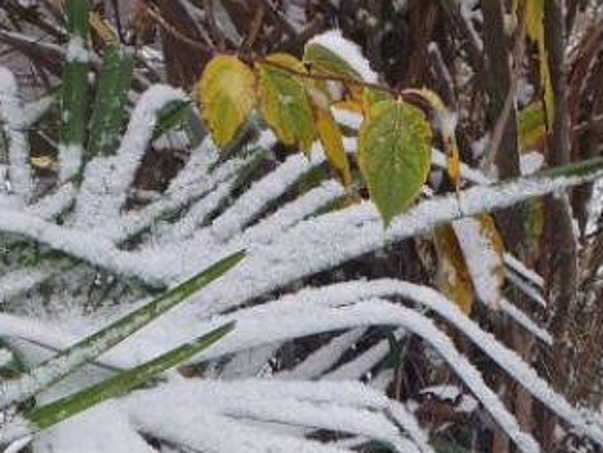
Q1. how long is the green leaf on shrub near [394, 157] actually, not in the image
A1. Around 0.4 ft.

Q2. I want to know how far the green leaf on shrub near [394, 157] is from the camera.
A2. Around 5.3 ft.

